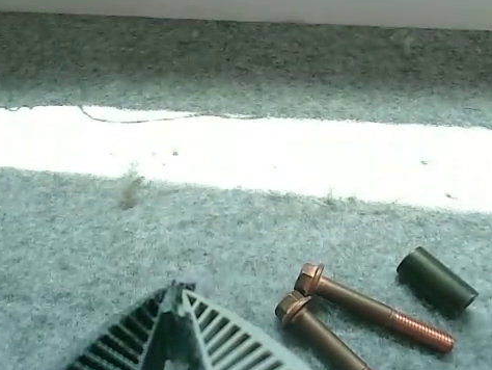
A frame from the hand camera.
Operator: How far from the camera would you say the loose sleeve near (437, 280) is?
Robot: Roughly 225 millimetres from the viewpoint.
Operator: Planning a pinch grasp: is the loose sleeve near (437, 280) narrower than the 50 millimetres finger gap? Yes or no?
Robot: Yes.
